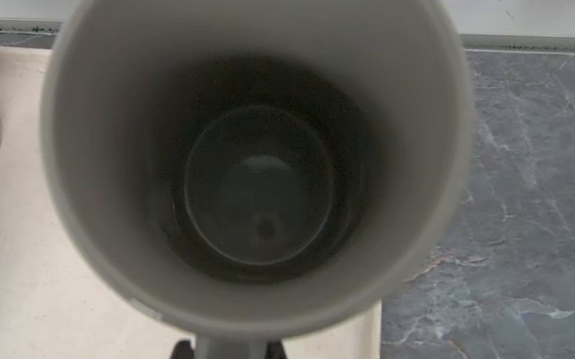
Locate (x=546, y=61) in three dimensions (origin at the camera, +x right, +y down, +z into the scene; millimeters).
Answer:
(115, -52, 203)

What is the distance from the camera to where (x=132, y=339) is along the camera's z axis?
0.178m

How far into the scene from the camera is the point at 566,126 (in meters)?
0.196

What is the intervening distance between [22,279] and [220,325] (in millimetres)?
168

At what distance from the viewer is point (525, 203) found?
0.623ft

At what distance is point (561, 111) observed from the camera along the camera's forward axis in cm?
19.8

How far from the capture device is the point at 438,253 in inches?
7.34

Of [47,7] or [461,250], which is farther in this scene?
[47,7]

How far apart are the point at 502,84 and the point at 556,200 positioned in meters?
0.051

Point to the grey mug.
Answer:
[257, 97]

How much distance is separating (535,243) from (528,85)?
0.065 meters

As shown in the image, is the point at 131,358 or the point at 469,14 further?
the point at 469,14

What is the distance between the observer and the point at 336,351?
17.5 centimetres

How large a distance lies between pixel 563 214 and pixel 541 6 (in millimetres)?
105

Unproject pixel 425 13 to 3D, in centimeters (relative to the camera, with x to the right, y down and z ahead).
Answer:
(2.5, -2.9, 7.7)

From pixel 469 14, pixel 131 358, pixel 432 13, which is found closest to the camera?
pixel 432 13

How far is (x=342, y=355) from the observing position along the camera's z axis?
17.5 centimetres

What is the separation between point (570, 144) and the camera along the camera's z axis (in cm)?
19.5
